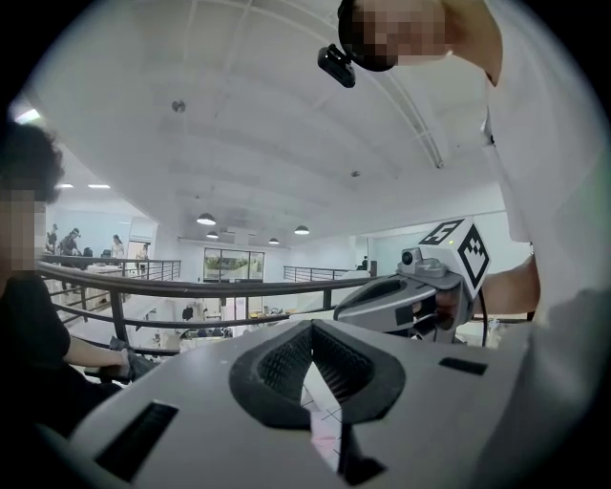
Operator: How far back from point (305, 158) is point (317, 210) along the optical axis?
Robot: The camera's distance to point (317, 210) is greater than its distance to point (305, 158) by 1.82 m.
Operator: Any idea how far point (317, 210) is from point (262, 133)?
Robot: The distance separating point (317, 210) and point (262, 133) is roughly 2.69 m.
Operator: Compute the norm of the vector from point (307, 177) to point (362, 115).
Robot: Measured point to point, point (307, 177) and point (362, 115) are 1.66 m apart.
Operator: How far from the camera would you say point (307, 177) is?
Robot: Looking through the camera, point (307, 177) is about 3.01 m away.
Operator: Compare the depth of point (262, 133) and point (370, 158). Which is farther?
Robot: Of point (262, 133) and point (370, 158), the camera is farther from point (370, 158).
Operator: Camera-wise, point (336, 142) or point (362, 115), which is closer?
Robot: Depth-wise, of point (336, 142) and point (362, 115), the nearer is point (362, 115).
